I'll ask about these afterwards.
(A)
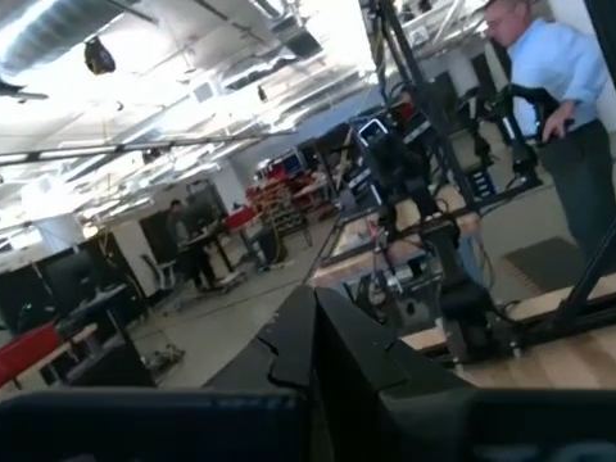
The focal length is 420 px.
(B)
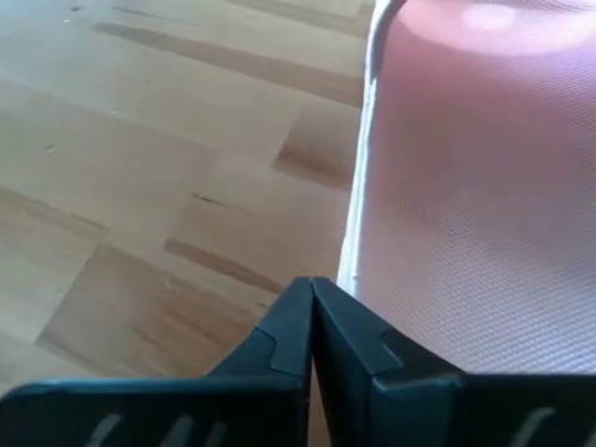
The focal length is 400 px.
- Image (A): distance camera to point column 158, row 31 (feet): 12.0
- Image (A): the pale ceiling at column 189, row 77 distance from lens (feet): 15.3
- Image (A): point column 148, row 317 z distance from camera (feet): 16.0
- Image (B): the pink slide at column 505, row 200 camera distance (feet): 0.5
